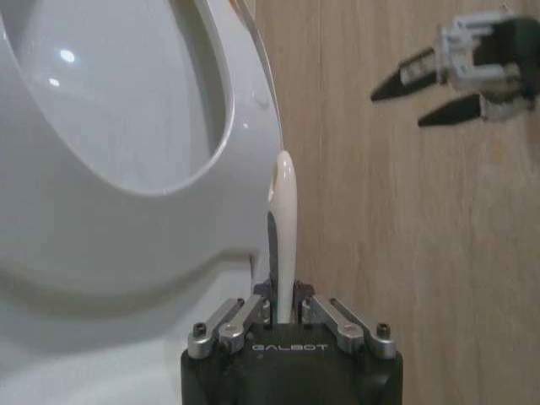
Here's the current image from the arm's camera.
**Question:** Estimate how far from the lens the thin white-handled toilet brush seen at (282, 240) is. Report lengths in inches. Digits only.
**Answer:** 6.5

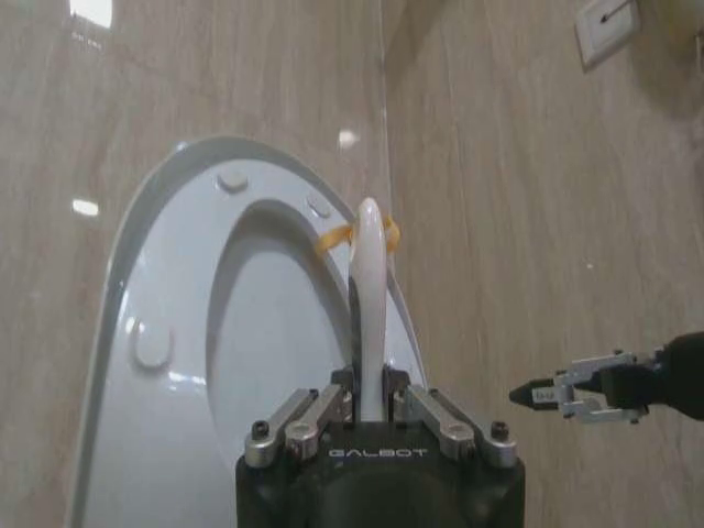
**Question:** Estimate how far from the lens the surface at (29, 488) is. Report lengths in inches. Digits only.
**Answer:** 20.6

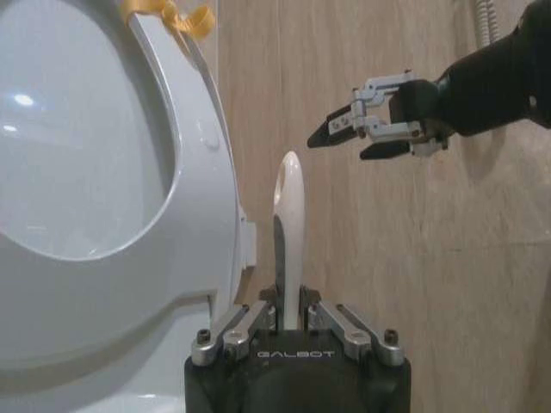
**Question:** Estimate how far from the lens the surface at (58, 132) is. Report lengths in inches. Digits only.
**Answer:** 12.3

